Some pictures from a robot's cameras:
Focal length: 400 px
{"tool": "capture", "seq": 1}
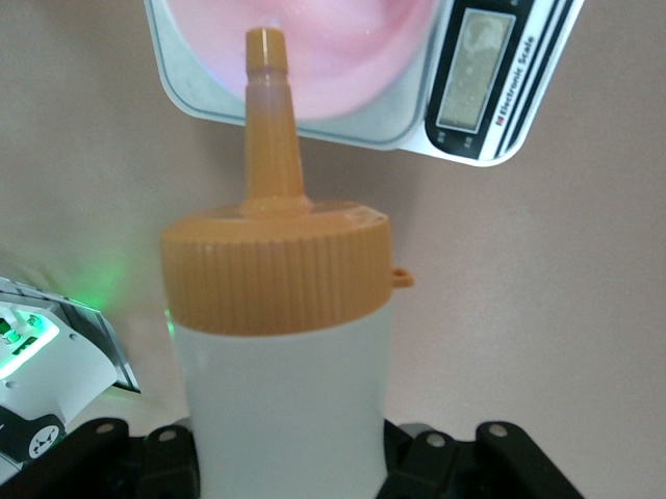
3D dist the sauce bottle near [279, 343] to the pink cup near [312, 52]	16.1 cm.
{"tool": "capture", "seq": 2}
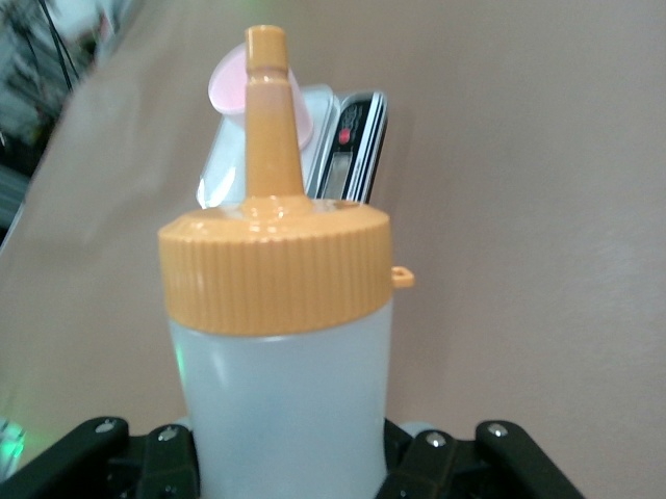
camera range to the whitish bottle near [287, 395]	8.7 cm.
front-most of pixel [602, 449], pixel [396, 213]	Pixel [602, 449].
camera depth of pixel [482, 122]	38.3 cm.
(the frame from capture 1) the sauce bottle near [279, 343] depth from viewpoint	8.1 cm.
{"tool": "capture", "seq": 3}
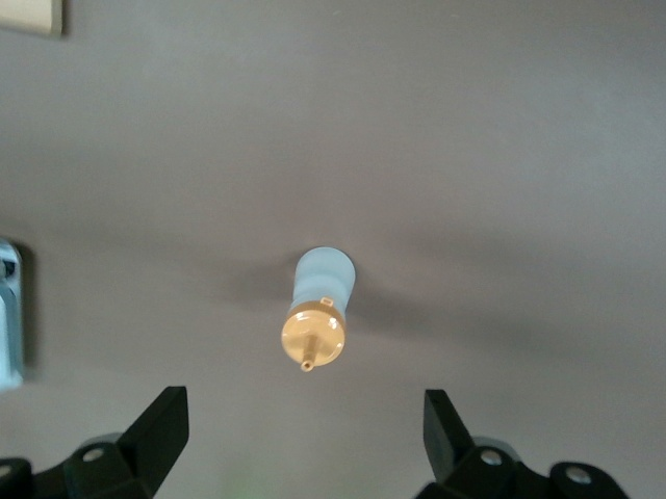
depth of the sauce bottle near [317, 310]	34.5 cm.
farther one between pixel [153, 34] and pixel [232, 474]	Pixel [232, 474].
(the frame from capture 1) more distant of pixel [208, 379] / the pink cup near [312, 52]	The pink cup near [312, 52].
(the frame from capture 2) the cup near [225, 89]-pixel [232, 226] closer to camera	Pixel [232, 226].
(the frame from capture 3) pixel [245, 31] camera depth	41.4 cm.
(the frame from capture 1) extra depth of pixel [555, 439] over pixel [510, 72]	20.2 cm.
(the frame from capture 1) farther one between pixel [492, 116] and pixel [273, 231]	Pixel [492, 116].
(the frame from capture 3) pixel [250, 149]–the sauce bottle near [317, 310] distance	21.1 cm.
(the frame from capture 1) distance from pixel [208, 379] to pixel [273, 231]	3.5 cm.
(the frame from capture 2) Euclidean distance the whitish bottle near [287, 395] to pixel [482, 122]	36.7 cm.
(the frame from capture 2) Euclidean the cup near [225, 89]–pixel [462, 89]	23.4 cm.
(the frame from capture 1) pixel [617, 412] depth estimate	34.2 cm.
